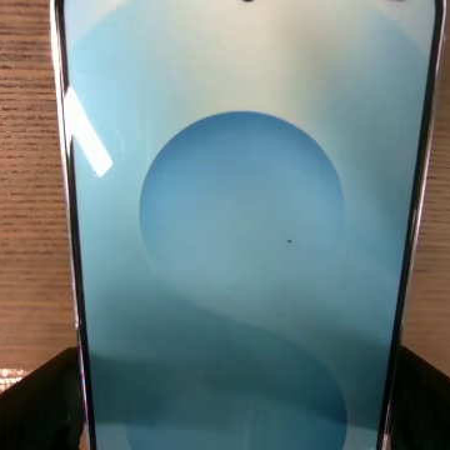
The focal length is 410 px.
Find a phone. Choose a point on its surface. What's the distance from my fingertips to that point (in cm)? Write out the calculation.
Where the fingertips would meet: pixel (233, 369), depth ≈ 9.5 cm
Phone: pixel (245, 104), depth ≈ 7.9 cm
Ahead = object depth − fingertip depth = 7.9 − 9.5 = -1.6 cm
Right of the fingertips ≈ 0.3 cm
Down from the fingertips ≈ -5.7 cm
Total distance = √(ahead² + right² + down²) = √((-1.6)² + 0.3² + (-5.7)²) = 5.9 cm
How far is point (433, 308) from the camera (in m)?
0.147
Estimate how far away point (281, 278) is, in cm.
8.7
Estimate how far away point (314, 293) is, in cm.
8.8
